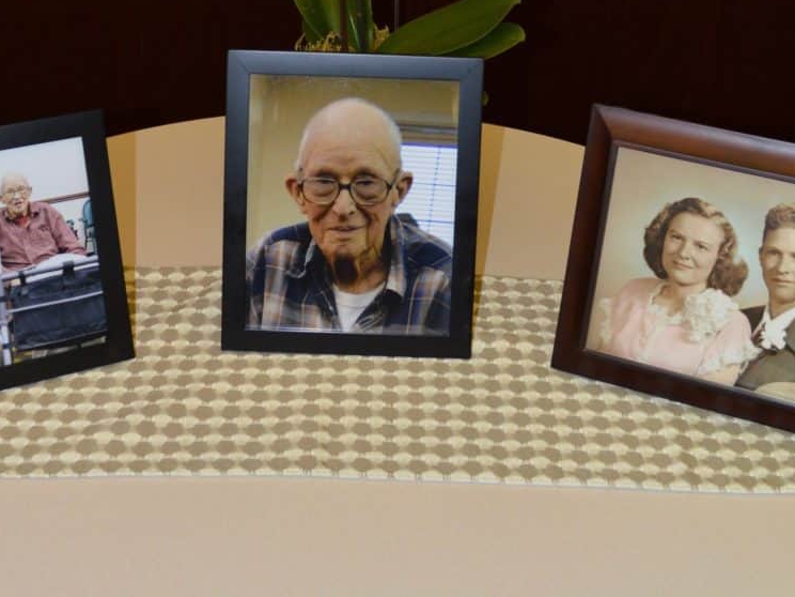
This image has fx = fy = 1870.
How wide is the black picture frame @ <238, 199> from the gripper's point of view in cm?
24 cm
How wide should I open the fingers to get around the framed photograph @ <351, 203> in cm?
23 cm
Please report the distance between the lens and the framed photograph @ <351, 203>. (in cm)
175 cm
